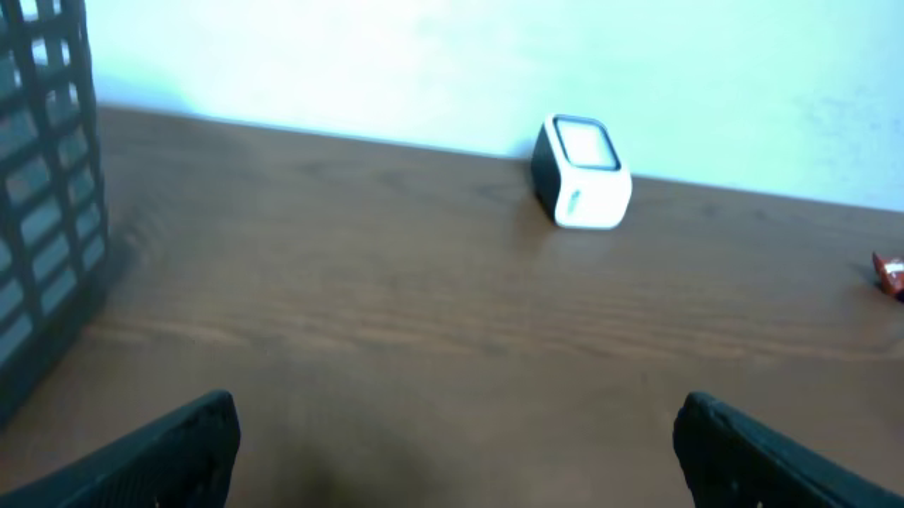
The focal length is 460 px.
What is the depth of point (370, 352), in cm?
31.9
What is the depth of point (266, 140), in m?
0.528
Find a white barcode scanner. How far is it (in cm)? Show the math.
Pixel: (579, 170)
Opposite edges: (531, 171), (627, 171)
Size in pixels = 627 - 531 = 96 px
Real size ≈ 10.9 cm
Distance = focal length · real size / size in pixels = 460 · 10.9 / 96 = 52.2 cm
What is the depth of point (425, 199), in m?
0.494
